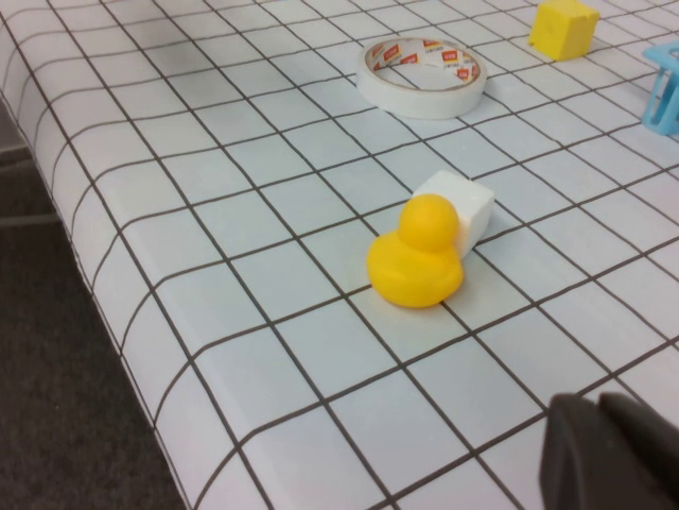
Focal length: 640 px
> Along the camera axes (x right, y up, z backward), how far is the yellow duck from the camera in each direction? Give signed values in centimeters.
3.8, 0.1, -29.4
